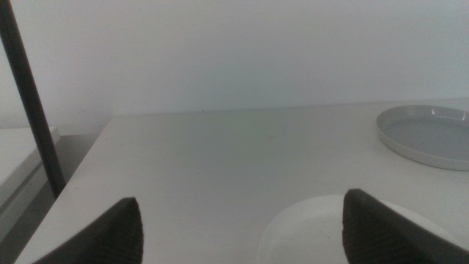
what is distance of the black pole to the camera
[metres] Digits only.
0.35
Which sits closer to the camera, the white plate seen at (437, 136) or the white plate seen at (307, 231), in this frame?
white plate seen at (307, 231)
